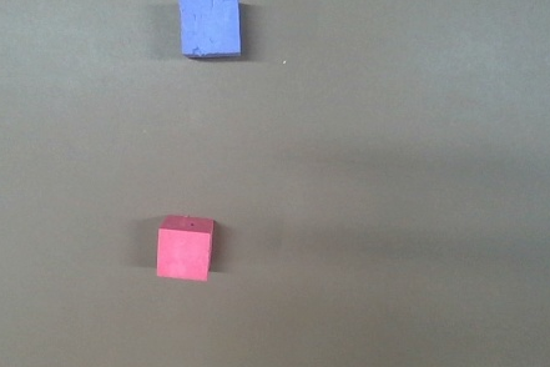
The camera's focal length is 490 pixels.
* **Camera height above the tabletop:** 0.589 m
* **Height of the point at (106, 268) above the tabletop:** 0.000 m
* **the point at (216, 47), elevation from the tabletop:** 0.057 m
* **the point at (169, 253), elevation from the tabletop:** 0.057 m
